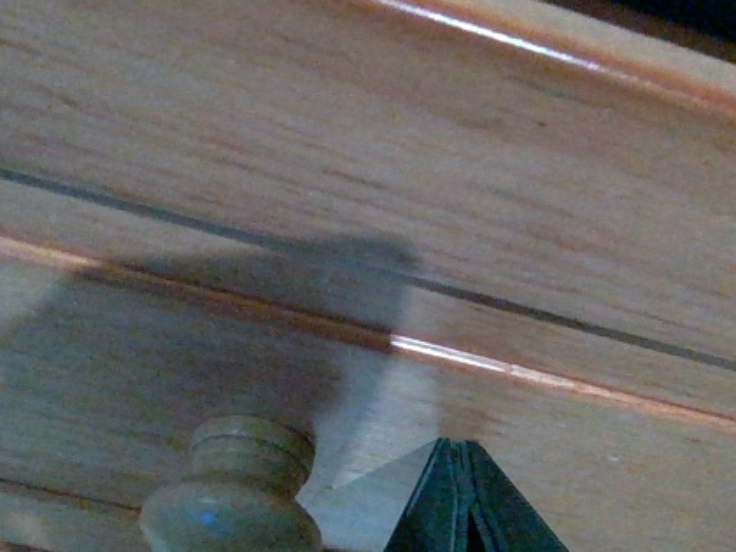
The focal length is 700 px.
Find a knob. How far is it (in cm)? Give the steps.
Position in the image: (230, 528)
Edges: (146, 504), (298, 504)
Span in the image = 298 - 146 = 152 px
Actual span ~ 2.0 cm
Depth = focal length * actual span / span in the image = 700 * 2.0 / 152 = 9.2 cm
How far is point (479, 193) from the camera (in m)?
0.066
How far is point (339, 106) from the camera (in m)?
0.061
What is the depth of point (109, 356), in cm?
8.7
